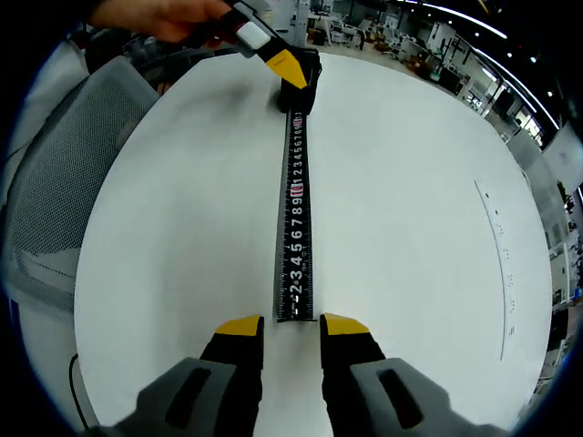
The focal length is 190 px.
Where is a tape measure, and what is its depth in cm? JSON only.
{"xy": [294, 305], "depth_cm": 11.7}
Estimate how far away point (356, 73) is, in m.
0.32
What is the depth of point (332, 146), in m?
0.20
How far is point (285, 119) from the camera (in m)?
0.22
